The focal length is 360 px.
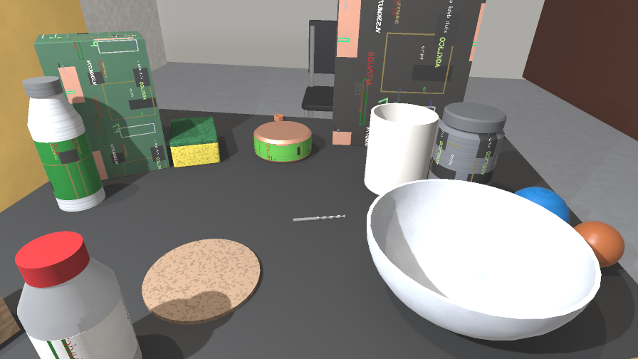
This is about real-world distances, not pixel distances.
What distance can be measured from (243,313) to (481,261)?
0.718 feet

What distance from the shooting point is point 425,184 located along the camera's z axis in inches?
13.92

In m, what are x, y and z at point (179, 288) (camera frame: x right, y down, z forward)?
(-0.116, 0.091, 0.301)

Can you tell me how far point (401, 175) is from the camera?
0.42 m

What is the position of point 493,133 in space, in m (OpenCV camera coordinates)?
(0.176, -0.047, 0.366)

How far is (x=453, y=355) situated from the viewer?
0.26 metres

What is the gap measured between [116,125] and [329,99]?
1718mm

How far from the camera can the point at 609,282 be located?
1.069ft

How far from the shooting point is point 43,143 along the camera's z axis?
359mm

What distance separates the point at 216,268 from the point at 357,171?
0.808ft

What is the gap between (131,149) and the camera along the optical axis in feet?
1.51

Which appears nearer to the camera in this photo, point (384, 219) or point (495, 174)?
point (384, 219)

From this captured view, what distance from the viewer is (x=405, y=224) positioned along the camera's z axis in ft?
1.15

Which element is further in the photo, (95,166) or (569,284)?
(95,166)

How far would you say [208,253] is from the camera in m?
0.34

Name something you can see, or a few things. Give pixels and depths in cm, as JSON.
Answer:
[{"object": "bottle", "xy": [63, 145], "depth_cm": 36.5}, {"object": "coaster", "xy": [201, 281], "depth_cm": 30.9}, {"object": "sponge", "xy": [194, 142], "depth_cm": 48.4}, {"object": "mug", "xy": [399, 145], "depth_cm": 40.6}]

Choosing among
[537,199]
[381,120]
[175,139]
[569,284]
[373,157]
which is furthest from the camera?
[175,139]

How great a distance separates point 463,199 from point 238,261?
224 mm
